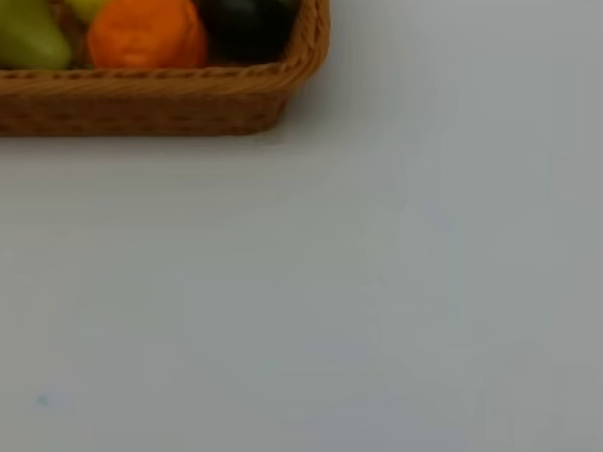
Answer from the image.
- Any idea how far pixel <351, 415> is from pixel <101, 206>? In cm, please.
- 20.1 centimeters
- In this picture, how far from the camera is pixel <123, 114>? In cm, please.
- 52.2 centimeters
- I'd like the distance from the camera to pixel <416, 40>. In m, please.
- 0.614 meters
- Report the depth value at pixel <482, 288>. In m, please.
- 0.459 meters
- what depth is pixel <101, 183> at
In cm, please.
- 52.0 centimeters
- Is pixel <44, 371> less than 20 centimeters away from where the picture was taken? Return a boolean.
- False
